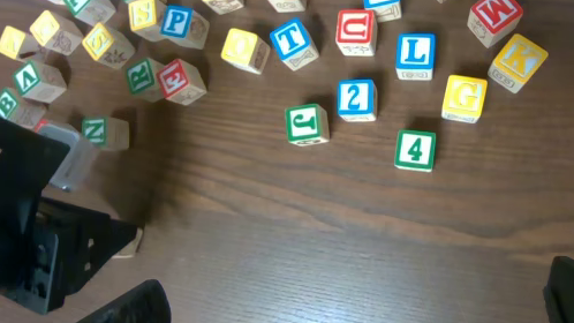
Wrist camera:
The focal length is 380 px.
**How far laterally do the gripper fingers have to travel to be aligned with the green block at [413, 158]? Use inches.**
right 2.1

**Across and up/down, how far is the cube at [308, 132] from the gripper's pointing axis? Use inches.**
left 1.3 / down 1.5

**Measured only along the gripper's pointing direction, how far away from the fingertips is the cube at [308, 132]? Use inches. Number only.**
9.1

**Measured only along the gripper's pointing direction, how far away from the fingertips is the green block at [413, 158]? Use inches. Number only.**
8.0

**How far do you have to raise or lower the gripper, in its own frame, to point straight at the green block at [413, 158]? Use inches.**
down 2.0

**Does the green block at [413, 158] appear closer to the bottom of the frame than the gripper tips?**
no

